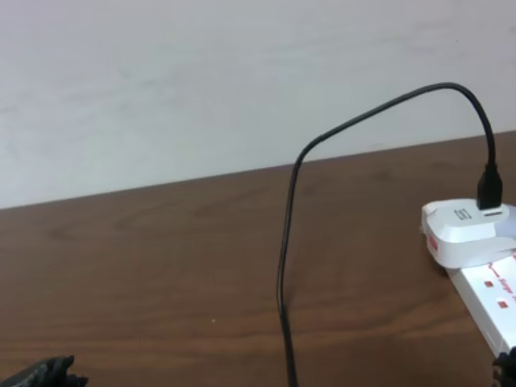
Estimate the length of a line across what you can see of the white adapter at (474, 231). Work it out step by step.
Actual size ≈ 5.2 cm
Opposite edges: (471, 200), (479, 264)
Size in the image = sqrt((479 - 471)^2 + (264 - 200)^2) = 64 px
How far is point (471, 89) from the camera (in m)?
0.563
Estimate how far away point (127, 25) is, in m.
0.528
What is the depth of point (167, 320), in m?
0.377
